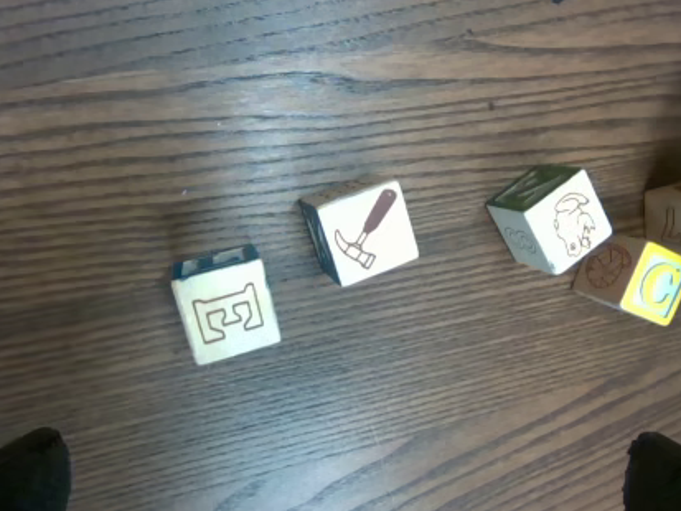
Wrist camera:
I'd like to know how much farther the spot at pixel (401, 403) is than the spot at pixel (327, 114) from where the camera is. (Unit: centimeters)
approx. 3.1 centimeters
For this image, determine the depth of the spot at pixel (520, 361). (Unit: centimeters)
approx. 24.4 centimeters
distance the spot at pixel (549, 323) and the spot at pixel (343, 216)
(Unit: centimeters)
approx. 12.4 centimeters
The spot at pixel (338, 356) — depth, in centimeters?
approx. 22.0 centimeters
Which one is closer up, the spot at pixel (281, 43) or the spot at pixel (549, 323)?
the spot at pixel (281, 43)
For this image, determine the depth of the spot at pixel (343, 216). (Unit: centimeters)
approx. 17.7 centimeters
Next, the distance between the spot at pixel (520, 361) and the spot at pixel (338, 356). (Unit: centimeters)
approx. 8.7 centimeters
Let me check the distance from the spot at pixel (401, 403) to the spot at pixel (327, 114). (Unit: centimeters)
approx. 12.5 centimeters
